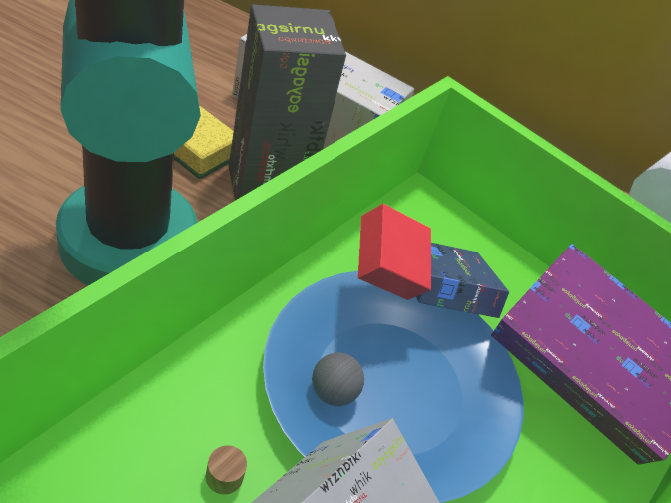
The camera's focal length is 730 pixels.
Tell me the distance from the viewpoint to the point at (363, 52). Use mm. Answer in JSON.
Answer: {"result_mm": 992}
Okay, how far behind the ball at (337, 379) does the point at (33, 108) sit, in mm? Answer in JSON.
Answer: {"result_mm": 196}
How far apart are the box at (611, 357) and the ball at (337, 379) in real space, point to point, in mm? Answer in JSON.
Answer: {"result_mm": 223}
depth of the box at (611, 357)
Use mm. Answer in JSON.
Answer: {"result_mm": 591}
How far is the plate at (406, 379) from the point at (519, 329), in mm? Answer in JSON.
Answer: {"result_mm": 106}
